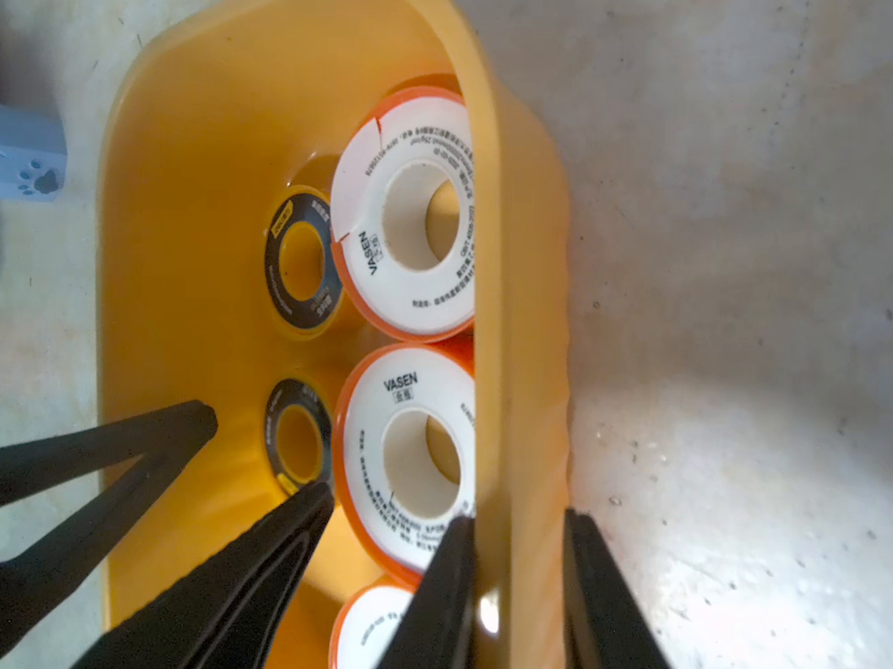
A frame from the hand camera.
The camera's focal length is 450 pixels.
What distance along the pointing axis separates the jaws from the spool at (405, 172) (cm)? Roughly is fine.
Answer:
About 8 centimeters.
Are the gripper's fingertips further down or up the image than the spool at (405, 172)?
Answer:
Down.
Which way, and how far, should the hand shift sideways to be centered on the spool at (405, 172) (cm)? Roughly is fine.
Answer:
Left 3 centimeters.
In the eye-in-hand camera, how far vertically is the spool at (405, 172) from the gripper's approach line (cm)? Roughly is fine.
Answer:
Up 5 centimeters.
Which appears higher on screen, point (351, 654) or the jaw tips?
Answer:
The jaw tips.
